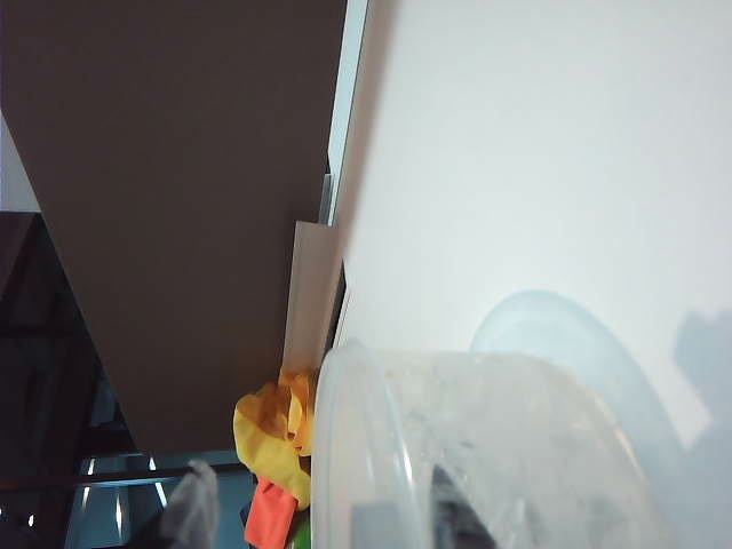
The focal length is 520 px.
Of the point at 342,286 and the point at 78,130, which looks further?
the point at 342,286

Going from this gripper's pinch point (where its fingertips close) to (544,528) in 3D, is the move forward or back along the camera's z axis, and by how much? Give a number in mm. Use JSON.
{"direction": "forward", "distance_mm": 33}

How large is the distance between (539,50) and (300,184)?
17.40 inches

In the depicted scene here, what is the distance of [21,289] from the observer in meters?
3.587

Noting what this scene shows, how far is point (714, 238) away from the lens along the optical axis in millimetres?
122

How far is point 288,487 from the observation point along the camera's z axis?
2.678ft

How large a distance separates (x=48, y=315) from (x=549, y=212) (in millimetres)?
4640

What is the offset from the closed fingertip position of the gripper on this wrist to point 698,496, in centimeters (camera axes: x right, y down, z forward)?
(8.7, 1.7, 2.9)

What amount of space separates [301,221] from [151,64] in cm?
22.7

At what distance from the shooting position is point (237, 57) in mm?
484

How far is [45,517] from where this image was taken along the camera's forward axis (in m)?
3.797

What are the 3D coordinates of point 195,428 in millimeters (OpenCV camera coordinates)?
(-360, 315, 1059)

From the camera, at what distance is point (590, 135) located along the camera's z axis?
0.548 ft

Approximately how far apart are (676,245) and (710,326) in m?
0.022

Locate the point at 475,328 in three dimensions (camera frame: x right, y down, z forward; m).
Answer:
(0.049, 0.027, 0.249)

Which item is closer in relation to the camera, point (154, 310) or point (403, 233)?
point (403, 233)

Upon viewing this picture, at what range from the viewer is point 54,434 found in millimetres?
4390

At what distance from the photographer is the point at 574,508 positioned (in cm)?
13.4

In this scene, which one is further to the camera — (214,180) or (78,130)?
(214,180)

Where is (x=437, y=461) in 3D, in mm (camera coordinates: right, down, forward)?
(17, 48, 134)

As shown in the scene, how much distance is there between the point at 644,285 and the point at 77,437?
528.0 cm

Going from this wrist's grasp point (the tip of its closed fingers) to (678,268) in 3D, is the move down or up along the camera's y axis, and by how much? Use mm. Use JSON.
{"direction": "up", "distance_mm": 38}

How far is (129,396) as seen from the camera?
925mm

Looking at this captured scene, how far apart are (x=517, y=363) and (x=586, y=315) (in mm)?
28

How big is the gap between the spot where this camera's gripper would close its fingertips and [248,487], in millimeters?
3256

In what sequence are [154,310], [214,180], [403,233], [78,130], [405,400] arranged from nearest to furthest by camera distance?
[405,400], [403,233], [78,130], [214,180], [154,310]

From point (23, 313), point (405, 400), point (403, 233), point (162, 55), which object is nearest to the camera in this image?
point (405, 400)
